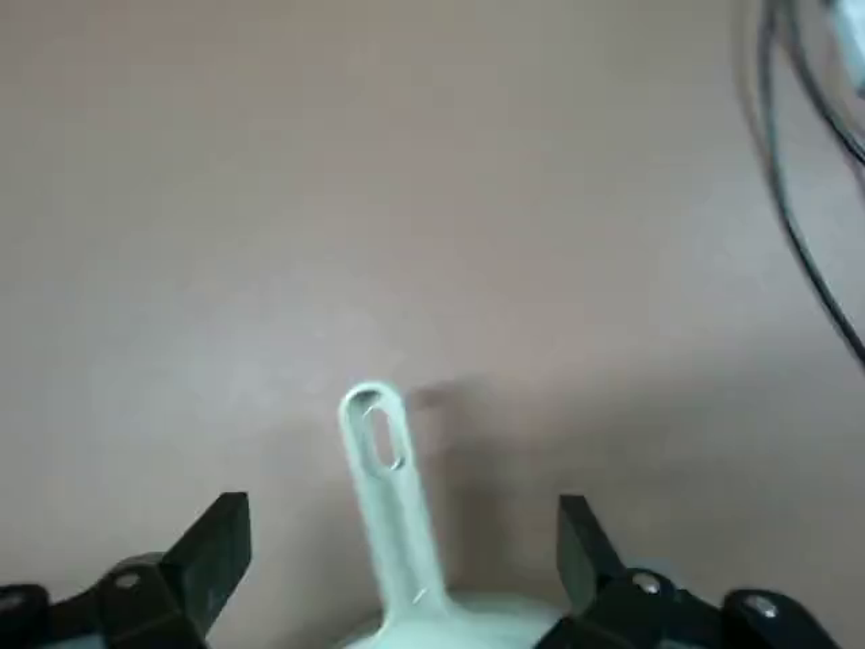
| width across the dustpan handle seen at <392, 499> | 3.5 centimetres. |
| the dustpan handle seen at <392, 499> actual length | 12.1 centimetres. |
